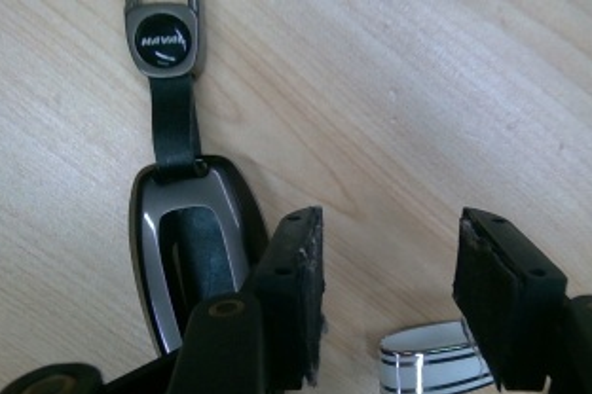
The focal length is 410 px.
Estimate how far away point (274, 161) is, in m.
0.134
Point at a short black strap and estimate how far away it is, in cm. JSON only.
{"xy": [175, 129], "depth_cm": 11.9}
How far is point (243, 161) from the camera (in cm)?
13.3
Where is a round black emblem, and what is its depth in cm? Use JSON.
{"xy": [162, 33], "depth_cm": 11.7}
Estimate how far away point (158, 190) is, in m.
0.118
